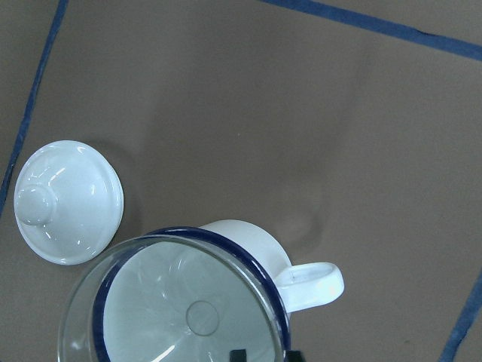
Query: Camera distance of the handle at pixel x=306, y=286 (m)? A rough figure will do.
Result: 0.20 meters
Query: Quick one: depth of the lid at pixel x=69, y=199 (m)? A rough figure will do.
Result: 0.29 meters
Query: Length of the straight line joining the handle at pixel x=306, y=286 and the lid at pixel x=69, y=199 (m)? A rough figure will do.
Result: 0.21 meters
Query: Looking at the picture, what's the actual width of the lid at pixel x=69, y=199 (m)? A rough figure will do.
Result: 0.09 meters
